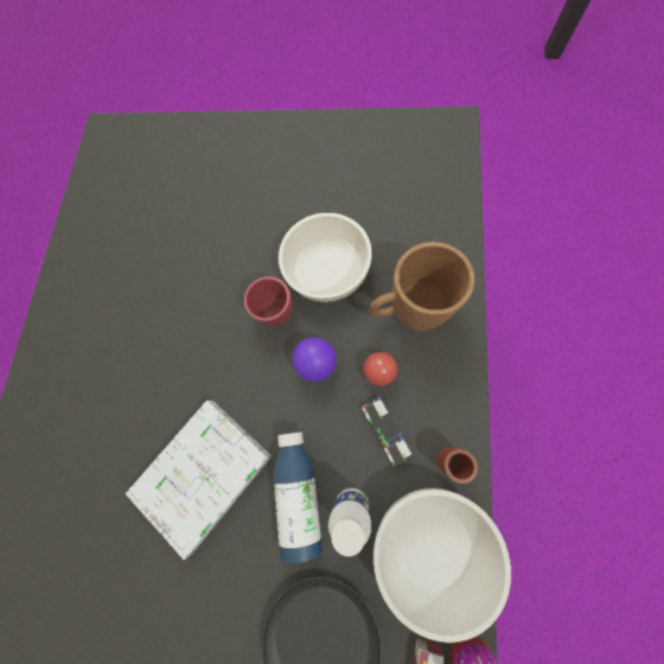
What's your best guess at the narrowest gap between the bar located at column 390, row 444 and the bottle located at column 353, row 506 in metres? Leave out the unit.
0.050
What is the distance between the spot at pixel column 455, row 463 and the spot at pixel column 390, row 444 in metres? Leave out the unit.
0.083
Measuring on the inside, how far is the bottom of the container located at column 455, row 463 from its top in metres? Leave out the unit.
0.050
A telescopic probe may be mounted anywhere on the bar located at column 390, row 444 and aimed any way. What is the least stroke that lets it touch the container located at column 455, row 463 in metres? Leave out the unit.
0.031
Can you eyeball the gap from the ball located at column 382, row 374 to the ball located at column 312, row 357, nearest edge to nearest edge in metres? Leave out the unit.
0.037
